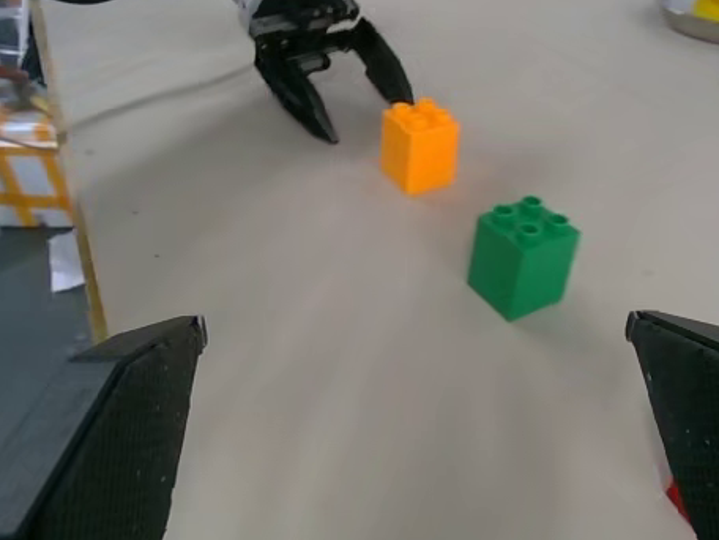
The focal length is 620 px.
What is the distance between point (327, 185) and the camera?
13.92 inches

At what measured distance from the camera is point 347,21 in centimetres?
41.2

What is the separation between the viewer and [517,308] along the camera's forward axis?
0.27 meters

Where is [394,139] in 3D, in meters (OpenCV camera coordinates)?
(0.020, -0.072, 0.344)

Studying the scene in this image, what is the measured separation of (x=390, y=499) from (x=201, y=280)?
0.451ft

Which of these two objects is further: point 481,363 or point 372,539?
point 481,363

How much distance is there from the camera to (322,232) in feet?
1.04

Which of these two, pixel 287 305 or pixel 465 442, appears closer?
pixel 465 442

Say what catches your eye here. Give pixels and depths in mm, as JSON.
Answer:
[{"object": "orange cube", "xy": [420, 146], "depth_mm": 333}]

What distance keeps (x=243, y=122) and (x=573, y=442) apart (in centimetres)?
29.0

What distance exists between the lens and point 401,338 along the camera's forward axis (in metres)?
0.26

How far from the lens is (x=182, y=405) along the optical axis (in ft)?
0.30

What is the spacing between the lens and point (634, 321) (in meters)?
0.10

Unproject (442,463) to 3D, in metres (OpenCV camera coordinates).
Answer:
(0.029, 0.067, 0.212)

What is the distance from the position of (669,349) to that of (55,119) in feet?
1.36

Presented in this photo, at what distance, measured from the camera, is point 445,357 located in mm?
252

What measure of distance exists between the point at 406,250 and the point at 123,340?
0.758 ft

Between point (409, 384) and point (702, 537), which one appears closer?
point (702, 537)
